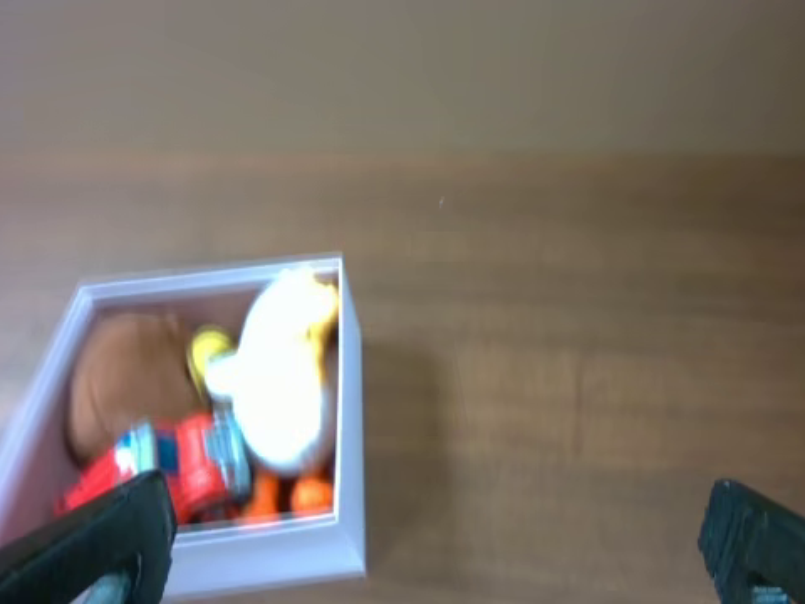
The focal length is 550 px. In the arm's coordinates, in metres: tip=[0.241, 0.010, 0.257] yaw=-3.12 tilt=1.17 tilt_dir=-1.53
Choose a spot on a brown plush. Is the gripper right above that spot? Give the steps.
Brown plush: at (135, 386)
Where the gripper would land: below the picture
Offset right in the picture ≈ -0.208 m
Offset up in the picture ≈ 0.152 m
Picture right, in the arm's axes = (cos(yaw), sin(yaw)) = (cos(-3.12), sin(-3.12)) = (-1.000, -0.022)
Picture up, in the arm's axes = (-sin(yaw), cos(yaw)) = (0.022, -1.000)
Move = offset right × picture right + offset up × picture up = -0.208 × (-1.000, -0.022) + 0.152 × (0.022, -1.000) = (0.211, -0.147) m
Goal = tip + move = (0.241, 0.010) + (0.211, -0.147) = (0.452, -0.137) m
Length of the move = √(0.211² + (-0.147)²) = 0.257 m
Lined up (within 0.02 m)? 0.257 ≥ 0.02, so no
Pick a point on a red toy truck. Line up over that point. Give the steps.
Red toy truck: at (193, 450)
Where the gripper would land: below the picture
Offset right in the picture ≈ -0.158 m
Offset up in the picture ≈ 0.109 m
Picture right, in the arm's axes = (cos(yaw), sin(yaw)) = (cos(-3.12), sin(-3.12)) = (-1.000, -0.022)
Picture up, in the arm's axes = (-sin(yaw), cos(yaw)) = (0.022, -1.000)
Move = offset right × picture right + offset up × picture up = -0.158 × (-1.000, -0.022) + 0.109 × (0.022, -1.000) = (0.160, -0.106) m
Goal = tip + move = (0.241, 0.010) + (0.160, -0.106) = (0.401, -0.096) m
Length of the move = √(0.160² + (-0.106)²) = 0.192 m
Lined up to begin with (within 0.02 m)? 0.192 ≥ 0.02, so no
